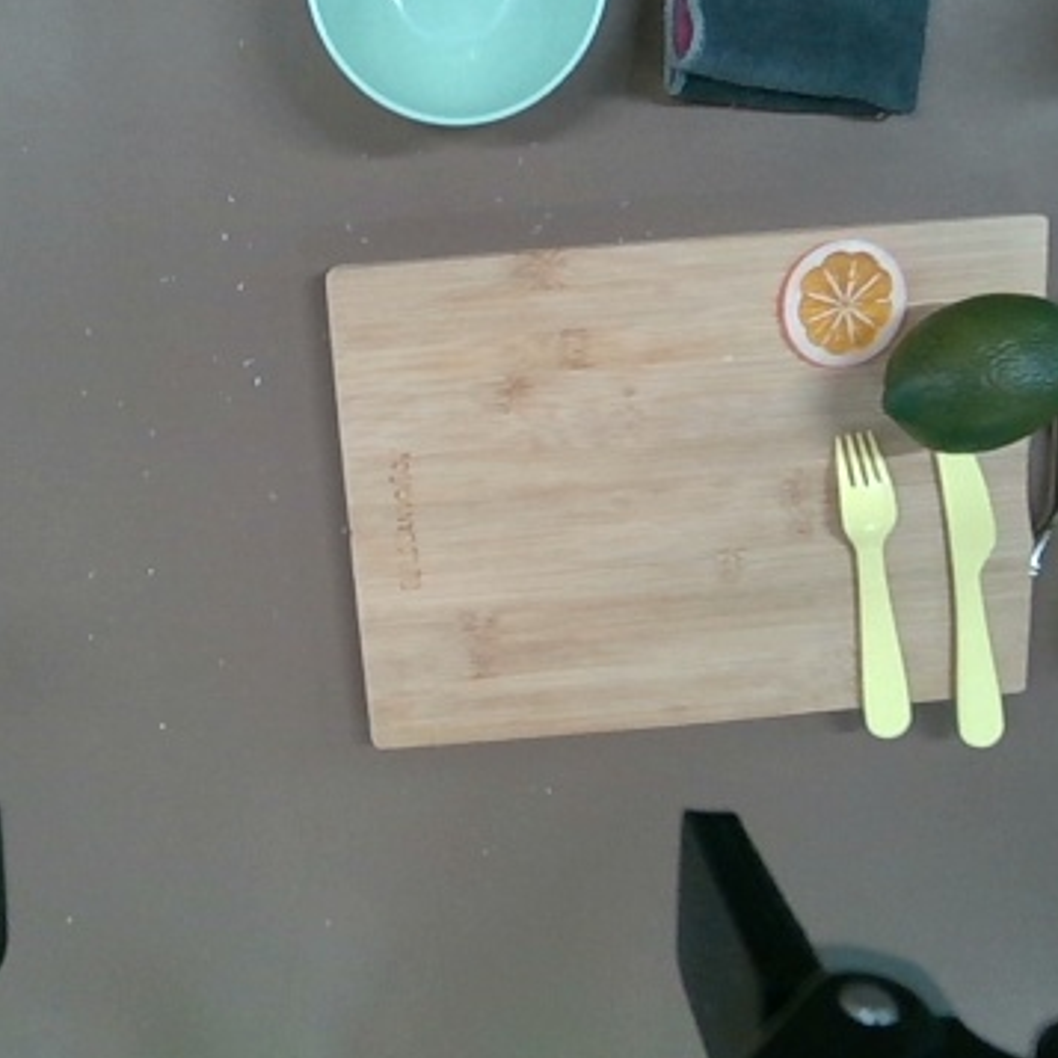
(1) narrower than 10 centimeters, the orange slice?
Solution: Yes
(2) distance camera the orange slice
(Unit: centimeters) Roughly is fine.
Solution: Looking through the camera, the orange slice is about 52 centimeters away.
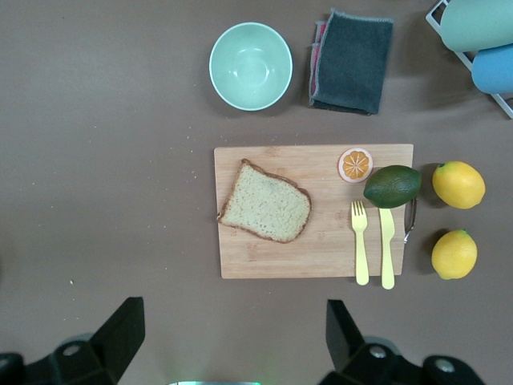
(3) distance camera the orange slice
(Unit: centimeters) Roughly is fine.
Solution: Looking through the camera, the orange slice is about 51 centimeters away.
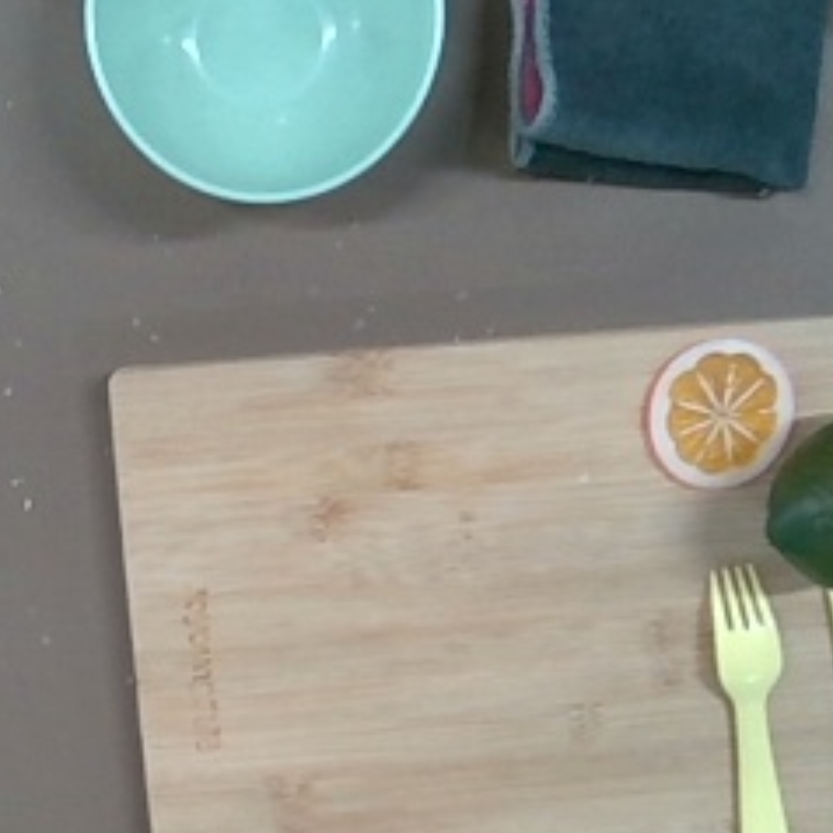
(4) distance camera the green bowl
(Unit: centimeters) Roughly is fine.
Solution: Looking through the camera, the green bowl is about 49 centimeters away.
